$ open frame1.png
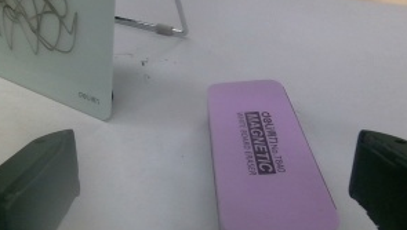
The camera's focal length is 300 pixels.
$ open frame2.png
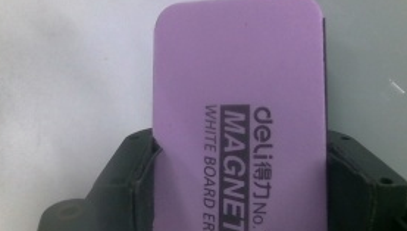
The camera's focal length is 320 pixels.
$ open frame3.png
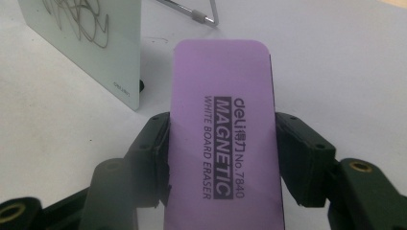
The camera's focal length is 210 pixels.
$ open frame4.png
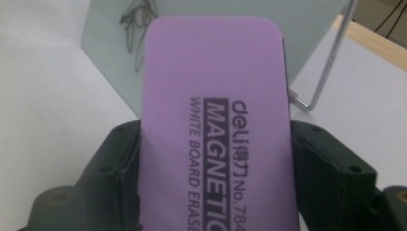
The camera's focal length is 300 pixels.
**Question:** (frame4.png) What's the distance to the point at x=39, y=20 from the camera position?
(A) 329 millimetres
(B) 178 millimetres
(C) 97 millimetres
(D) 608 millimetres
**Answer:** A

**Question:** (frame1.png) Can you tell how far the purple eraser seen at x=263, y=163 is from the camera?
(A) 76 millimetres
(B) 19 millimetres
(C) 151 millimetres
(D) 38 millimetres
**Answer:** C

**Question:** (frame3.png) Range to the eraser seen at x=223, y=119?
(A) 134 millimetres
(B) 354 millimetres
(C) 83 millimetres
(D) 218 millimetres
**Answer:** C

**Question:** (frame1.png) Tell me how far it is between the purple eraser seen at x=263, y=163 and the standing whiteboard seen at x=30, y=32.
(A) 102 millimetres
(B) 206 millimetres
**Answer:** B

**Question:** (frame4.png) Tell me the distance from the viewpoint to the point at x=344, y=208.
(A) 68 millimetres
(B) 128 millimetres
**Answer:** A

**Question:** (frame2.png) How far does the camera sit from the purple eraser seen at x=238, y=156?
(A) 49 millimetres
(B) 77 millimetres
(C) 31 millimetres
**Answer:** B

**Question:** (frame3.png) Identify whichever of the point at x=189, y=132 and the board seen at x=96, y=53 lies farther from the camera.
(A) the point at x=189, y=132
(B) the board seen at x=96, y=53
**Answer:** B

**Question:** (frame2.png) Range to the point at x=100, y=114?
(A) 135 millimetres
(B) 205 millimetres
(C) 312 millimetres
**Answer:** B

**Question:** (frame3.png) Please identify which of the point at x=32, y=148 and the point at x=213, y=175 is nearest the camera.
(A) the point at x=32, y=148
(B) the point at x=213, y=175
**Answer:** B

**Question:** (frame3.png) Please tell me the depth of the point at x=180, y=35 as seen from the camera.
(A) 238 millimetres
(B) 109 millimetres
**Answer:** A

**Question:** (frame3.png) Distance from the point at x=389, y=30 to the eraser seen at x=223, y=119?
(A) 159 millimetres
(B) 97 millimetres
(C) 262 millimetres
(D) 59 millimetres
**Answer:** C

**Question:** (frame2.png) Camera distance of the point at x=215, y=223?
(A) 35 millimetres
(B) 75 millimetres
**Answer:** B

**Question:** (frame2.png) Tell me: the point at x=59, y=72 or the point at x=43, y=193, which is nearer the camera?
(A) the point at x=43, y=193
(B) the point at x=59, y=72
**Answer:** A

